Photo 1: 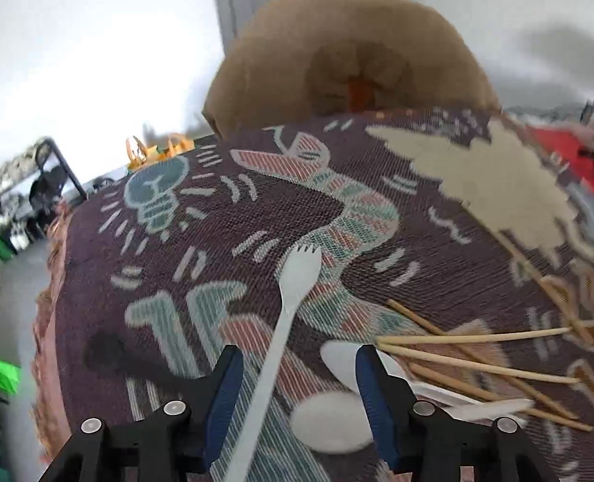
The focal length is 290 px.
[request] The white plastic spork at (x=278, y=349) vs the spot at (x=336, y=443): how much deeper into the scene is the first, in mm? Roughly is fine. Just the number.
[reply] 38
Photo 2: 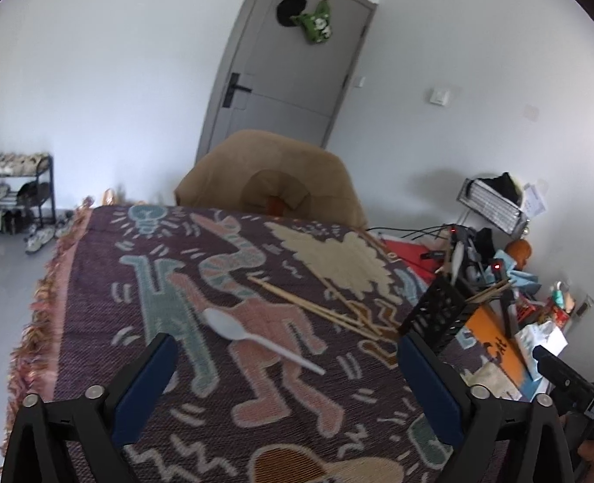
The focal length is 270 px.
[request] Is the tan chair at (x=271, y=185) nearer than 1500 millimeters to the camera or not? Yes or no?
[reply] yes
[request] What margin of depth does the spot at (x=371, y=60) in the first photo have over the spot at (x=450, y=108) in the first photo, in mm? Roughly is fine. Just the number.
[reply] 94
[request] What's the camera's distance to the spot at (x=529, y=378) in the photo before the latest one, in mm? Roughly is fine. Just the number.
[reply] 147
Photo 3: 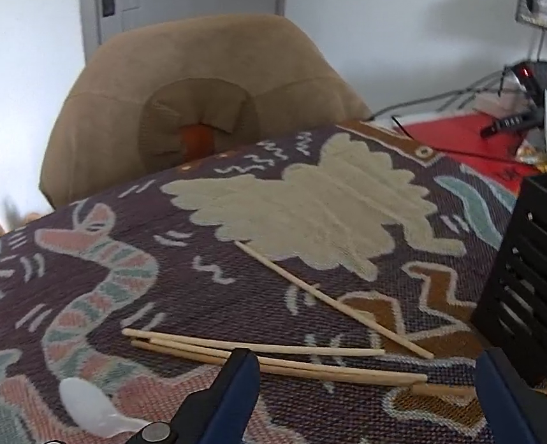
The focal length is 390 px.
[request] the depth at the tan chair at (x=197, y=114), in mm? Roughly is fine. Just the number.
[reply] 649
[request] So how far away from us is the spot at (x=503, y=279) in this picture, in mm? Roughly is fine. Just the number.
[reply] 215
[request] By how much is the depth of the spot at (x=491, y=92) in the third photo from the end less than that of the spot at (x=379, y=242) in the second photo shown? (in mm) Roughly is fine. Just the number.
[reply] 265
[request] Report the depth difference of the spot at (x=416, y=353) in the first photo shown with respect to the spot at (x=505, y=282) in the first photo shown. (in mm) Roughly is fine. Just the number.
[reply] -36
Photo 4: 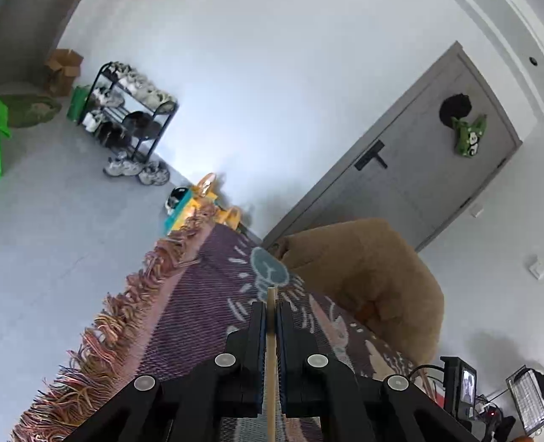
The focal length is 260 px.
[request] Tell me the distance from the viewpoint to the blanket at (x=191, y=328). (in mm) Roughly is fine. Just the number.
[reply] 235
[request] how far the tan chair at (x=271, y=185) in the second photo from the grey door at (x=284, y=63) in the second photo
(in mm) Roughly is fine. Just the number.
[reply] 1174
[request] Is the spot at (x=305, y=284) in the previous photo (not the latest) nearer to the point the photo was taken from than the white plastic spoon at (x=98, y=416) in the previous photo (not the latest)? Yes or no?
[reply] no
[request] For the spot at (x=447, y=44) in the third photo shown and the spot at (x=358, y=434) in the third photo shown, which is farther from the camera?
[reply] spot at (x=447, y=44) in the third photo shown
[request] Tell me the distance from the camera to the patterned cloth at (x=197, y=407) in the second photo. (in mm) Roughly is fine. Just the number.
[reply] 198
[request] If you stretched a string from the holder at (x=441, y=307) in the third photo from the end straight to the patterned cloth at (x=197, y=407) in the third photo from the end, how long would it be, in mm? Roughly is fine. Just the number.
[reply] 330
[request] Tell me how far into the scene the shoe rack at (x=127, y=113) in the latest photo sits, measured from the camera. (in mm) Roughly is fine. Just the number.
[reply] 1447
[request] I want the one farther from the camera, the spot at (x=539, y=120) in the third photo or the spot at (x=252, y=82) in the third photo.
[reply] spot at (x=252, y=82) in the third photo
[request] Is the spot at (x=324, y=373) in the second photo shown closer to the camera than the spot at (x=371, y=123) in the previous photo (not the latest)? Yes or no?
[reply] yes
